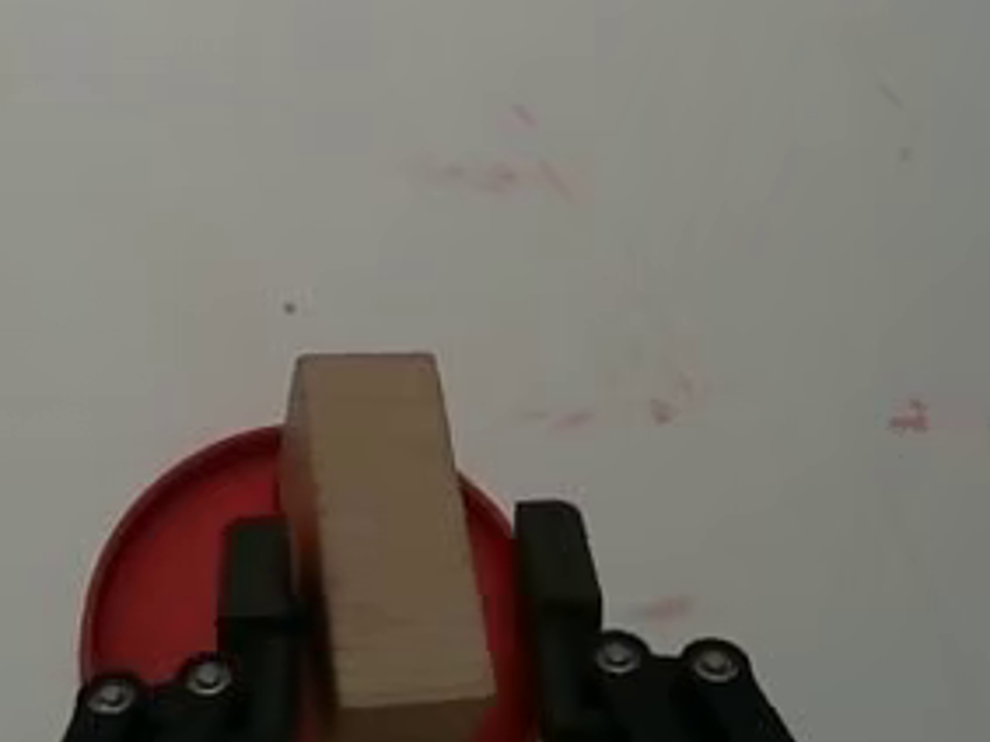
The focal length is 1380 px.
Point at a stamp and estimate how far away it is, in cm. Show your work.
Location: (379, 568)
Endpoints: (301, 576), (474, 557)
Span in the image = sqrt((474 - 301)^2 + (576 - 557)^2) = 174 px
Physical span ≈ 2.1 cm
Distance from the camera = focal length * physical span / span in the image = 1380 * 2.1 / 174 = 16.7 cm
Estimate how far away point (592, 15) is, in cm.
28.5
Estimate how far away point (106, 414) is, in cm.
21.0
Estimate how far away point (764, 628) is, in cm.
20.1
